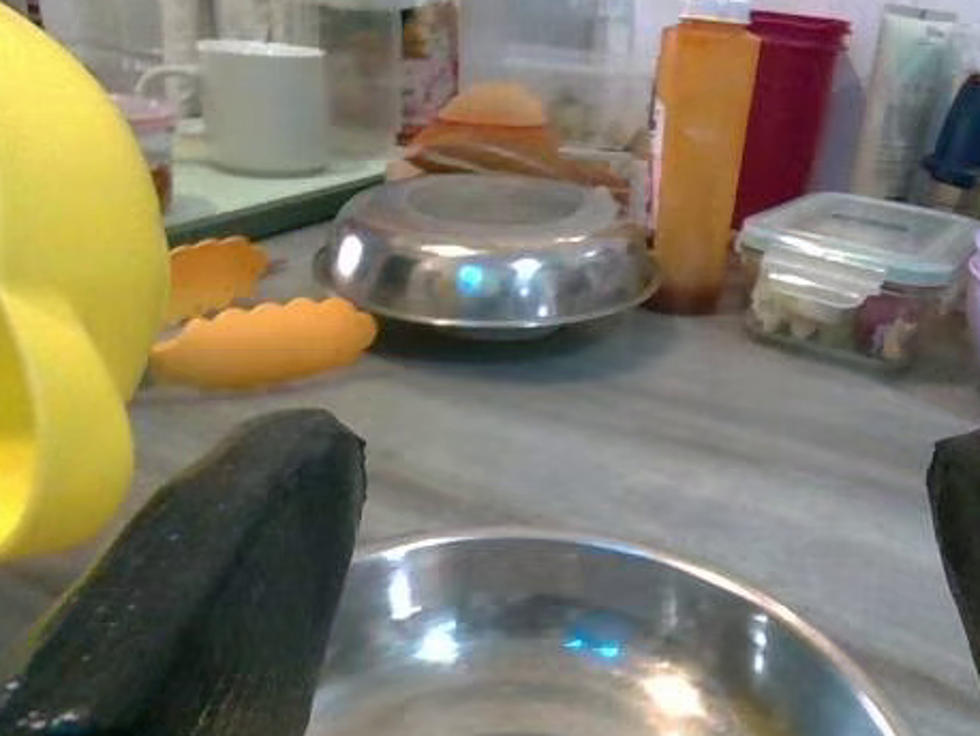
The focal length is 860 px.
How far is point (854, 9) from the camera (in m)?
0.639
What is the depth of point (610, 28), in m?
0.752
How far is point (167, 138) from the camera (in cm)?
48.5
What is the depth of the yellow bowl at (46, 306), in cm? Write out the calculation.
Physical size ≈ 9.5 cm
Opposite edges: (46, 37), (46, 550)
Apparent size = 550 - 37 = 513 px
Distance = focal length * physical size / apparent size = 860 * 9.5 / 513 = 15.9 cm
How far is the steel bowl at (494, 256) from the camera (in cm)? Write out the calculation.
Physical size ≈ 16.3 cm
Opposite edges: (319, 256), (649, 256)
Apparent size = 649 - 319 = 330 px
Distance = focal length * physical size / apparent size = 860 * 16.3 / 330 = 42.5 cm
